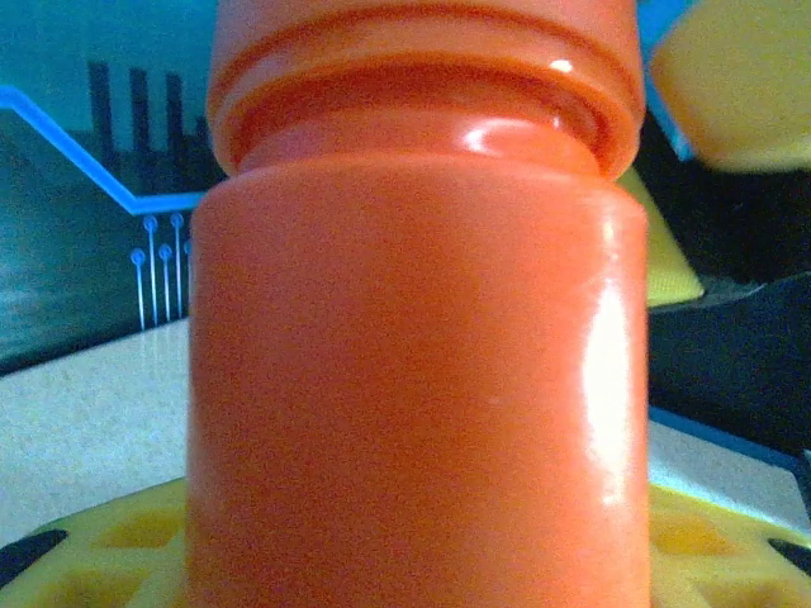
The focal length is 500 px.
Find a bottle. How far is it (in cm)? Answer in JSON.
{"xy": [418, 381], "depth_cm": 4.4}
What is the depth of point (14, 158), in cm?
45.2
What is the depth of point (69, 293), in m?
0.53
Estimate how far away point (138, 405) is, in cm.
46.4
